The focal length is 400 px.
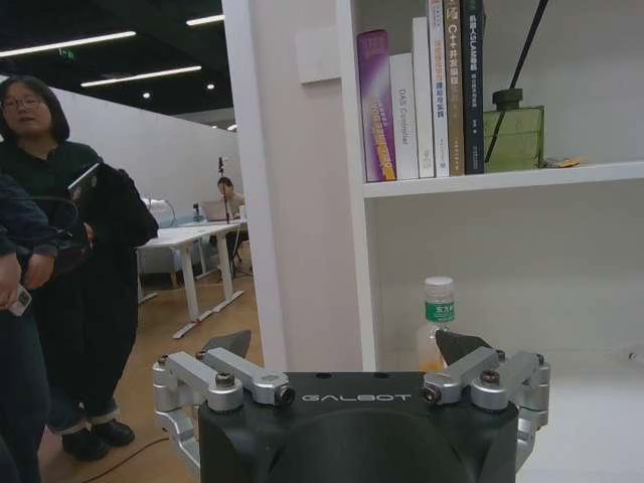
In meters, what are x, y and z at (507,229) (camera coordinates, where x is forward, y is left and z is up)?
(0.714, -0.334, 0.030)

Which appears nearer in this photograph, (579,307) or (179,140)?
(579,307)

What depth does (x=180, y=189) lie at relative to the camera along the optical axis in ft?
16.497

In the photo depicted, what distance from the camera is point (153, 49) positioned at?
580.9 cm

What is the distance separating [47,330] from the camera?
149.8 cm

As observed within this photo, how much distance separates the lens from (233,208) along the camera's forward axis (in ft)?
14.215

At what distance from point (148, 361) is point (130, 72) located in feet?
16.366

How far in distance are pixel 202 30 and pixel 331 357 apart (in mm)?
6333

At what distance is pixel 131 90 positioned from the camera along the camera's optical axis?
590.6cm

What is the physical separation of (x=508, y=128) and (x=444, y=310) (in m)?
0.280

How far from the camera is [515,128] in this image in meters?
0.568

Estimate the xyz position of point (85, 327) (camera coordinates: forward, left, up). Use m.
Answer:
(1.565, 0.948, -0.322)

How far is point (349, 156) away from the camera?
1.658 feet

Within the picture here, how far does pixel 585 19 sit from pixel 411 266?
49.3 centimetres

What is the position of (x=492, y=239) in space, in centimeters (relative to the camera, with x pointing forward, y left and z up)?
(72.3, -31.0, 1.2)

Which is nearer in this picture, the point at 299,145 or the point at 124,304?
the point at 299,145

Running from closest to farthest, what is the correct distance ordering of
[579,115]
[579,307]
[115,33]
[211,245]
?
1. [579,115]
2. [579,307]
3. [211,245]
4. [115,33]

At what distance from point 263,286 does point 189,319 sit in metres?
2.792

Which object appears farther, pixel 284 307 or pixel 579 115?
pixel 284 307

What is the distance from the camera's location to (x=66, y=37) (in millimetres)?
5760

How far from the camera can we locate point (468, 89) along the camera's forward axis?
1.694 ft

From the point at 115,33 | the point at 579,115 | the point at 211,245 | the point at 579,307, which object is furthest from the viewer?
the point at 115,33

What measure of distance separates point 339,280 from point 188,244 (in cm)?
265.1
